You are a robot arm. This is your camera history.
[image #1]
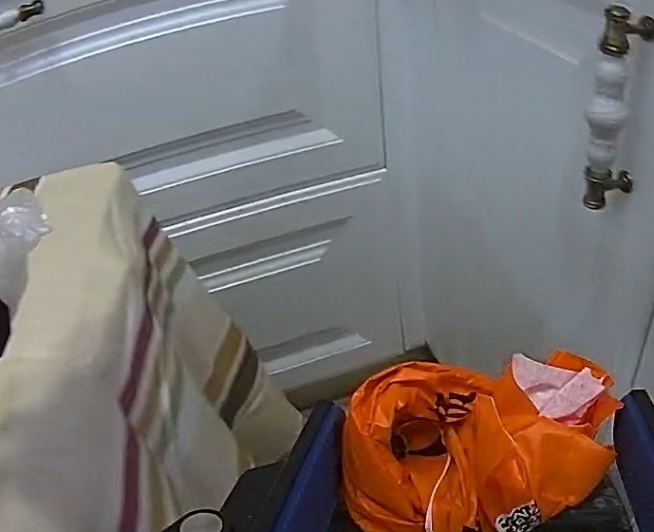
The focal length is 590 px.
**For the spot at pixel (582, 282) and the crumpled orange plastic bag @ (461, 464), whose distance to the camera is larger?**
spot at pixel (582, 282)

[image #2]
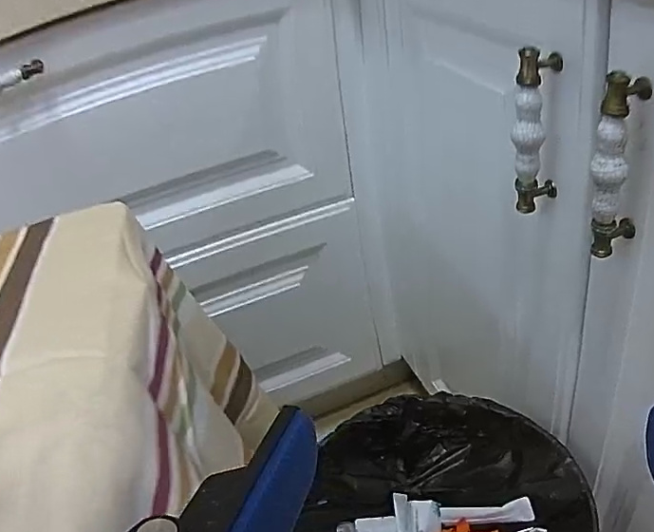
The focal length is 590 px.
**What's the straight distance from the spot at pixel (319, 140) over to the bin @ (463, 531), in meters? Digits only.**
0.472

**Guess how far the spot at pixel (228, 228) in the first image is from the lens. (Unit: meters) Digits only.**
0.672

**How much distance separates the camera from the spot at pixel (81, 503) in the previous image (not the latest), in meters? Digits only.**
0.209

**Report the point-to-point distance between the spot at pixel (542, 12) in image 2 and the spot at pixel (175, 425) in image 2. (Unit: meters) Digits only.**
0.350

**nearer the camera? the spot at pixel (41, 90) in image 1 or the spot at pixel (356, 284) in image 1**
spot at pixel (41, 90) in image 1

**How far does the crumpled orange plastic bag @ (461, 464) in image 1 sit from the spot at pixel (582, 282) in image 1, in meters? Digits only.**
0.326

